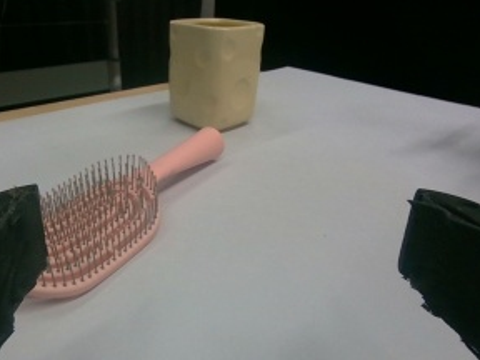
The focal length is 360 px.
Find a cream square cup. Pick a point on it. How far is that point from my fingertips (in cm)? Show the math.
Where the fingertips would meet: pixel (219, 211), depth ≈ 11.4 cm
Cream square cup: pixel (214, 44), depth ≈ 35.4 cm
Ahead = object depth - fingertip depth = 35.4 - 11.4 = 24.0 cm
Right of the fingertips ≈ 1.5 cm
Down from the fingertips ≈ -14.8 cm
Distance = √(ahead² + right² + down²) = √(24.0² + 1.5² + (-14.8)²) = 28.2 cm
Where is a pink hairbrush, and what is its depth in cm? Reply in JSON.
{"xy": [100, 207], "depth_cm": 24.2}
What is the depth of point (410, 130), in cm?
43.1
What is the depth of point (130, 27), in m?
2.239
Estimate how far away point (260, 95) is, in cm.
54.5
